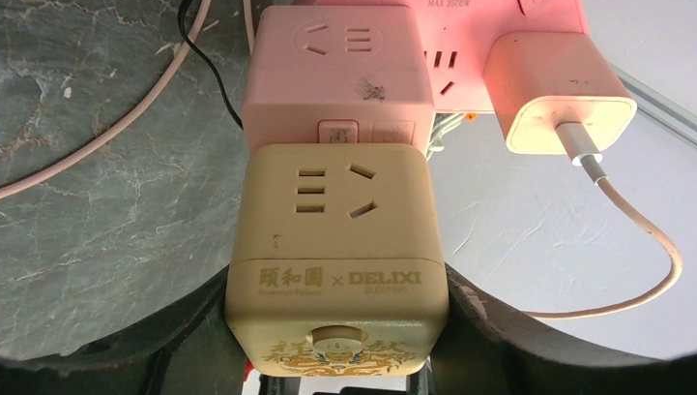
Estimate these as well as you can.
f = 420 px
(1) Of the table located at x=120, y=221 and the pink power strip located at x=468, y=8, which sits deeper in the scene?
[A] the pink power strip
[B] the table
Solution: B
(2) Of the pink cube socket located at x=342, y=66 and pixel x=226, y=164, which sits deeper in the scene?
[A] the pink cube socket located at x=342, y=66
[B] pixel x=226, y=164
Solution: B
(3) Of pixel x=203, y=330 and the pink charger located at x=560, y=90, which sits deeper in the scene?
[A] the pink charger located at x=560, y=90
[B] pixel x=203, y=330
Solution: A
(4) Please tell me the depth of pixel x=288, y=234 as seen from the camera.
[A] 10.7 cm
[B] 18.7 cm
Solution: A
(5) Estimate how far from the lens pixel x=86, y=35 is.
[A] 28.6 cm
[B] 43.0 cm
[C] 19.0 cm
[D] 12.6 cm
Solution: D
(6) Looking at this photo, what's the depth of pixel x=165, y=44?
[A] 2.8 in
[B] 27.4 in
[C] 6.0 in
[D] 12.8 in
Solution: C
